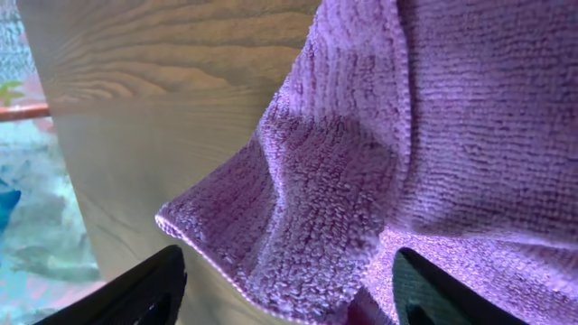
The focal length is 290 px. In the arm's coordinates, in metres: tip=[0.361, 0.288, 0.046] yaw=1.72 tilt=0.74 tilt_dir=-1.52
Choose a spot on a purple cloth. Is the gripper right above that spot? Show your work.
Purple cloth: at (321, 183)
Spot straight below the gripper: (285, 268)
Error right in the picture: about -0.001 m
Error up in the picture: about 0.023 m
Picture right, in the arm's axes = (cos(yaw), sin(yaw)) = (cos(1.72), sin(1.72)) = (-0.149, 0.989)
Picture up, in the arm's axes = (-sin(yaw), cos(yaw)) = (-0.989, -0.149)
Move = error right * picture right + error up * picture up = -0.001 * (-0.149, 0.989) + 0.023 * (-0.989, -0.149) = (-0.023, -0.004) m
Goal = tip + move = (0.361, 0.288) + (-0.023, -0.004) = (0.338, 0.284) m
Length of the move = sqrt((-0.023)^2 + (-0.004)^2) = 0.023 m
Lined up (within 0.02 m)? 0.023 >= 0.02, so no
